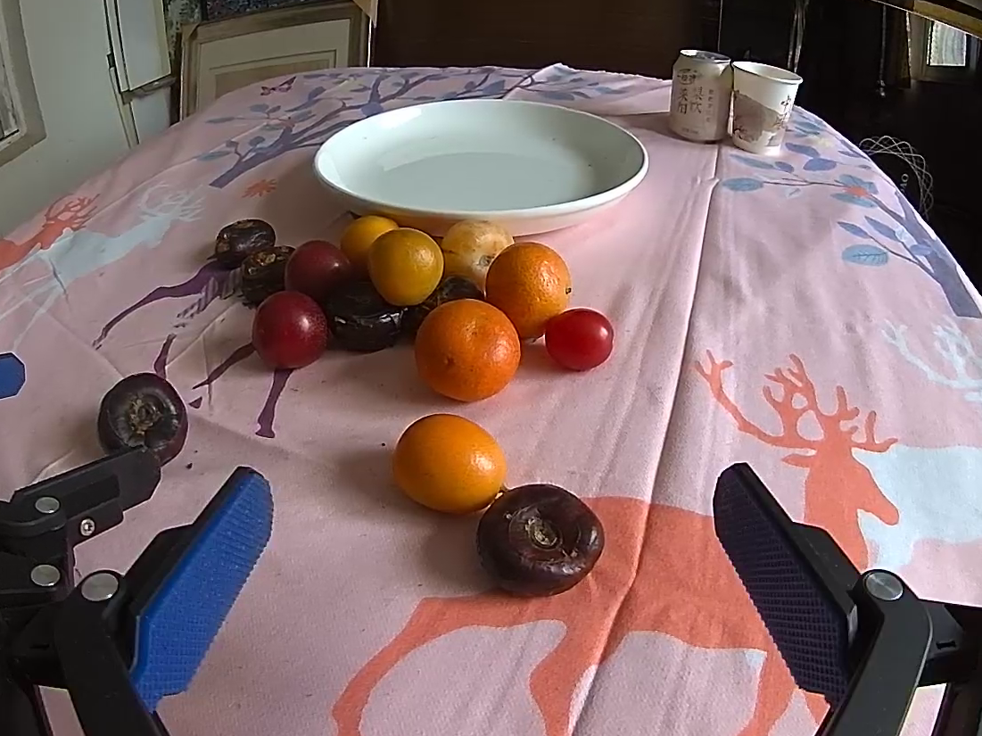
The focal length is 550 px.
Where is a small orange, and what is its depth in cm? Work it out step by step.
Location: (469, 350)
Edges: (426, 318), (507, 383)
Apparent size = √((507 − 426)² + (383 − 318)²) = 104 px
True size ≈ 4.4 cm
Depth = focal length × true size ÷ apparent size = 550 × 4.4 ÷ 104 = 23.3 cm
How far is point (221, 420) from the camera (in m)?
0.23
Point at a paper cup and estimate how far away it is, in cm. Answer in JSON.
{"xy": [766, 88], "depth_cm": 44.5}
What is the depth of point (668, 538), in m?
0.18
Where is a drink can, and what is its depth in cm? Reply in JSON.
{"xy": [697, 80], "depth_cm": 48.4}
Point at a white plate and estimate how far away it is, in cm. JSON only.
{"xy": [533, 169], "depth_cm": 44.0}
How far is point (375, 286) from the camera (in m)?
0.28
